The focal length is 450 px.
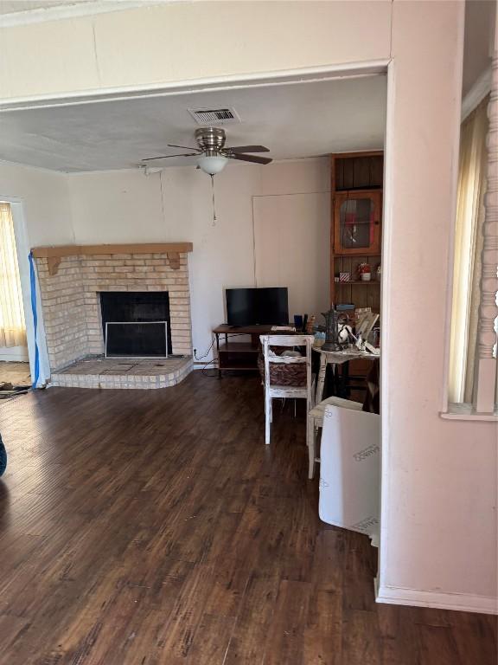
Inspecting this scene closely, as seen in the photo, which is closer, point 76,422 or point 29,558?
point 29,558

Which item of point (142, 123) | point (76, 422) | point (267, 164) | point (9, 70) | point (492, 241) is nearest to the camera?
point (492, 241)

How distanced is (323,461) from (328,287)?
3187mm

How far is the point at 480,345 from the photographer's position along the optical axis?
1.83 metres

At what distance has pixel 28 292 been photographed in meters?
5.16

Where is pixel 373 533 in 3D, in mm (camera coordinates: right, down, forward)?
(671, 1079, 2426)

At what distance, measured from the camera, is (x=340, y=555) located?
2334mm

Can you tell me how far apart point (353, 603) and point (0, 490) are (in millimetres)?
2412

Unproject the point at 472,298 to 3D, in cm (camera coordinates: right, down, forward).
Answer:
(134, -20, 270)

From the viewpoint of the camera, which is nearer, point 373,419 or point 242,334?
point 373,419

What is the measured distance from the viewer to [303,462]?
3297 millimetres

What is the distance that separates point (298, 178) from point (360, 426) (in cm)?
365

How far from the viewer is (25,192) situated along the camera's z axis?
5.01 meters

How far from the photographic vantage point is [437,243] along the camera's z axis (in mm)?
1764

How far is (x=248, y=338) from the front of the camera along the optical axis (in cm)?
569

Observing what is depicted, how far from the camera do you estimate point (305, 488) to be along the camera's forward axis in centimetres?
296

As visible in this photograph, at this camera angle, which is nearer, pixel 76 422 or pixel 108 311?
pixel 76 422

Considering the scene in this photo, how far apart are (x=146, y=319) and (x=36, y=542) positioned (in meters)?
3.63

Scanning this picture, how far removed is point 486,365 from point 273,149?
3477 mm

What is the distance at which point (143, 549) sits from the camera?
2432 millimetres

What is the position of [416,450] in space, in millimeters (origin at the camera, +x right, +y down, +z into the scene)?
(707, 499, 1909)

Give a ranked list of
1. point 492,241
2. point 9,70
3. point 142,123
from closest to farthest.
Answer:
point 492,241, point 9,70, point 142,123

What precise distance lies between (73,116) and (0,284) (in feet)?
12.6
